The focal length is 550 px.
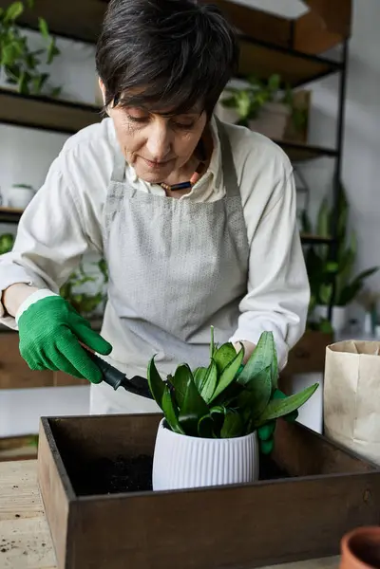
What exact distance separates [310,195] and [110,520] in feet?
8.18

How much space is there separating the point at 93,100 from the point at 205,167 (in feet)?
4.41

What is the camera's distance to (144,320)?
112 centimetres

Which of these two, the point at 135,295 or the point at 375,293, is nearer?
the point at 135,295

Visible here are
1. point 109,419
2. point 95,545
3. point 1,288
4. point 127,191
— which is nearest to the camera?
point 95,545

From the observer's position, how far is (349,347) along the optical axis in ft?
2.61

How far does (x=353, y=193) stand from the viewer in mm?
2859

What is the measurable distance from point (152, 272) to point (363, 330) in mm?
2005

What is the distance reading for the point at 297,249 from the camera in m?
1.09

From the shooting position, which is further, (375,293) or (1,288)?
(375,293)

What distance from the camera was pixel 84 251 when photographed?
1.08m

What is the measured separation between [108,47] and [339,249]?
2049 mm

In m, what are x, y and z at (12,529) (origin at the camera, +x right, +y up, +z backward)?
(-0.19, -0.27, -0.60)

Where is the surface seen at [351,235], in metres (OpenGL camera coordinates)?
(0.83, 0.25, -2.82)

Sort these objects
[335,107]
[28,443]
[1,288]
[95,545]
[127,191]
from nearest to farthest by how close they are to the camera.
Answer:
[95,545]
[1,288]
[127,191]
[28,443]
[335,107]

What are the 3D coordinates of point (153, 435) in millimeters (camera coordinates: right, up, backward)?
(-51, -213, -765)

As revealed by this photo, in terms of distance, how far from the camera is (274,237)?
1066 millimetres

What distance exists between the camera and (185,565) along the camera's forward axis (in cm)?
52

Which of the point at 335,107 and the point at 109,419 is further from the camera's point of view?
the point at 335,107

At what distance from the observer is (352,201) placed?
113 inches

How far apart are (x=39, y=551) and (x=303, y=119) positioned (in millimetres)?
2250

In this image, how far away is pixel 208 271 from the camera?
3.54ft

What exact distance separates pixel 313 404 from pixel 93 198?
1598 millimetres
